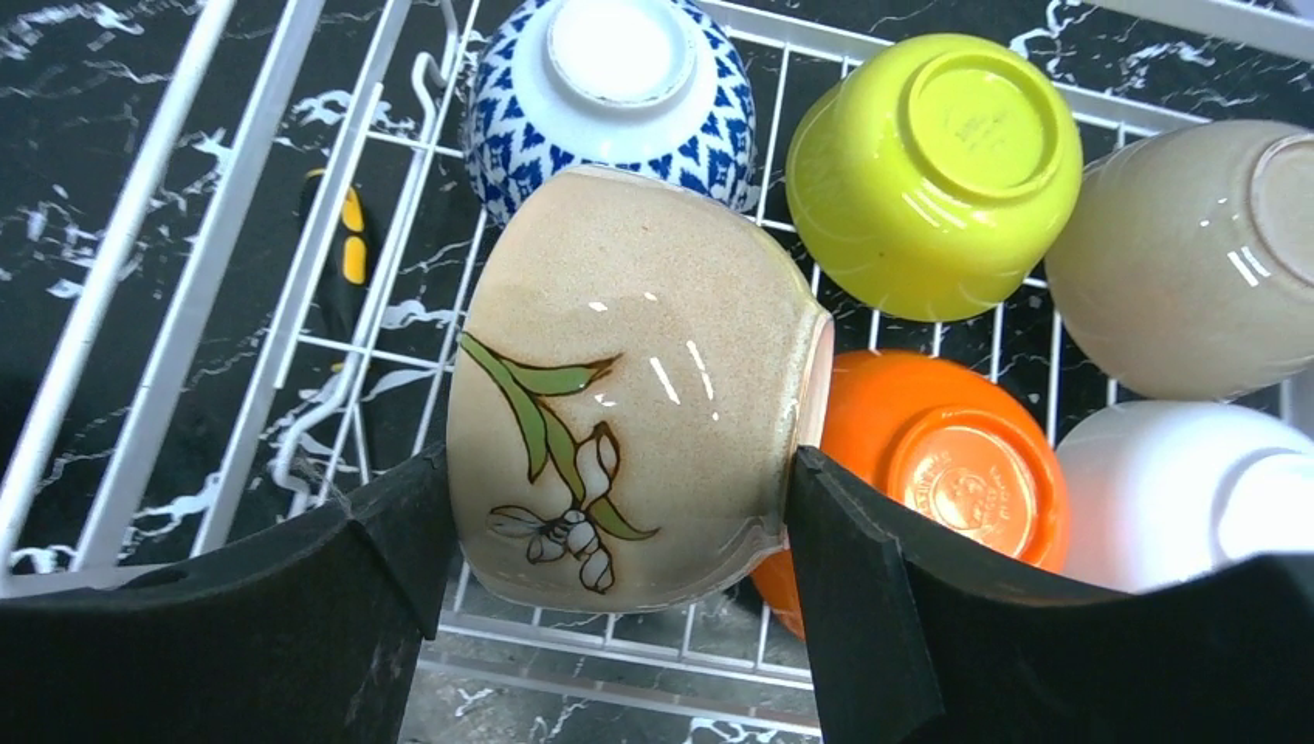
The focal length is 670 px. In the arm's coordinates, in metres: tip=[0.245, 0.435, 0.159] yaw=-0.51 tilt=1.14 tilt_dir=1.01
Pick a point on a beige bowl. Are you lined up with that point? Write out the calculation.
Beige bowl: pixel (640, 378)
Where the gripper would land if it went straight down: (622, 458)
Error right in the image ≈ 0.002 m
Error up in the image ≈ 0.011 m
Image right, in the arm's axes = (cos(yaw), sin(yaw)) = (cos(-0.51), sin(-0.51)) = (0.873, -0.488)
Image up, in the arm's axes = (-sin(yaw), cos(yaw)) = (0.488, 0.873)
Move = error right · image right + error up · image up = 0.002 · (0.873, -0.488) + 0.011 · (0.488, 0.873) = (0.007, 0.009) m
New position = tip + move = (0.245, 0.435) + (0.007, 0.009) = (0.252, 0.444) m
Distance to move = √(0.007² + 0.009²) = 0.011 m
Lined up (within 0.02 m)? 0.011 < 0.02, so yes
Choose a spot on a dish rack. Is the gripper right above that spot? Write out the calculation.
Dish rack: pixel (677, 647)
Where the gripper would land if it went straight down: (622, 458)
Error right in the image ≈ 0.031 m
Error up in the image ≈ -0.056 m
Image right, in the arm's axes = (cos(yaw), sin(yaw)) = (cos(-0.51), sin(-0.51)) = (0.873, -0.488)
Image up, in the arm's axes = (-sin(yaw), cos(yaw)) = (0.488, 0.873)
Move = error right · image right + error up · image up = 0.031 · (0.873, -0.488) + (-0.056) · (0.488, 0.873) = (0.000, -0.064) m
New position = tip + move = (0.245, 0.435) + (0.000, -0.064) = (0.245, 0.371) m
Distance to move = √(0.000² + (-0.064)²) = 0.064 m
Lined up (within 0.02 m)? 0.064 ≥ 0.02, so no
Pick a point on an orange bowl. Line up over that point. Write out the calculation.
Orange bowl: pixel (933, 434)
Where the gripper would land if it went straight down: (622, 458)
Error right in the image ≈ 0.096 m
Error up in the image ≈ 0.013 m
Image right, in the arm's axes = (cos(yaw), sin(yaw)) = (cos(-0.51), sin(-0.51)) = (0.873, -0.488)
Image up, in the arm's axes = (-sin(yaw), cos(yaw)) = (0.488, 0.873)
Move = error right · image right + error up · image up = 0.096 · (0.873, -0.488) + 0.013 · (0.488, 0.873) = (0.090, -0.035) m
New position = tip + move = (0.245, 0.435) + (0.090, -0.035) = (0.335, 0.400) m
Distance to move = √(0.090² + (-0.035)²) = 0.097 m
Lined up before moving (within 0.02 m)? 0.097 ≥ 0.02, so no
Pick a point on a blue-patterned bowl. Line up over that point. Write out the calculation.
Blue-patterned bowl: pixel (614, 89)
Where the gripper would land if it went straight down: (622, 458)
Error right in the image ≈ -0.001 m
Error up in the image ≈ 0.122 m
Image right, in the arm's axes = (cos(yaw), sin(yaw)) = (cos(-0.51), sin(-0.51)) = (0.873, -0.488)
Image up, in the arm's axes = (-sin(yaw), cos(yaw)) = (0.488, 0.873)
Move = error right · image right + error up · image up = -0.001 · (0.873, -0.488) + 0.122 · (0.488, 0.873) = (0.059, 0.107) m
New position = tip + move = (0.245, 0.435) + (0.059, 0.107) = (0.304, 0.542) m
Distance to move = √(0.059² + 0.107²) = 0.122 m
Lined up before moving (within 0.02 m)? 0.122 ≥ 0.02, so no
